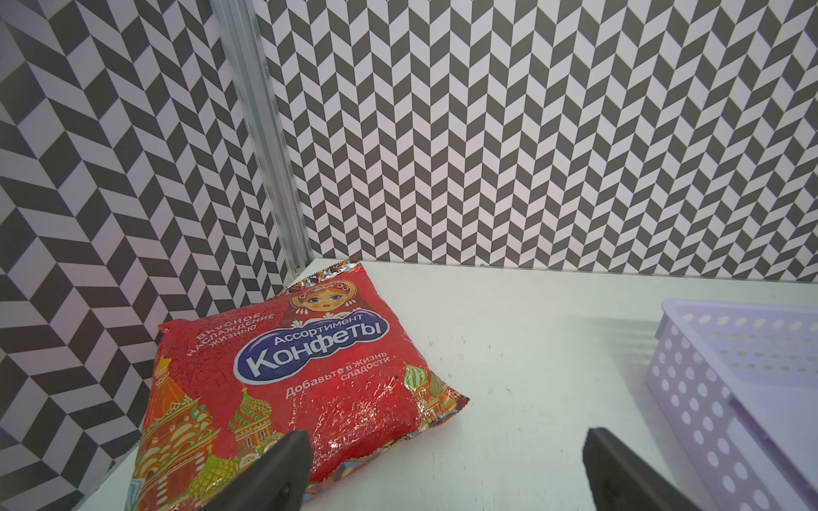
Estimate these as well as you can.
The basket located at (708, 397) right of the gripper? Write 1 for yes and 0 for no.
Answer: 1
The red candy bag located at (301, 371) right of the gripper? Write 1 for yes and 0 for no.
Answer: 0
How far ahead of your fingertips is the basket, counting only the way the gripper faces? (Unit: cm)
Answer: about 7.7 cm
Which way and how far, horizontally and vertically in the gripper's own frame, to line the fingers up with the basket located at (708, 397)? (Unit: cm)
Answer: 18.7 cm right, then 7.0 cm down
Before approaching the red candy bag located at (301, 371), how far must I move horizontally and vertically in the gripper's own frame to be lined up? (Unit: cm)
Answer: 10.9 cm left, then 8.4 cm down
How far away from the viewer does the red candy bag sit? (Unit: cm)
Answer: about 23.4 cm
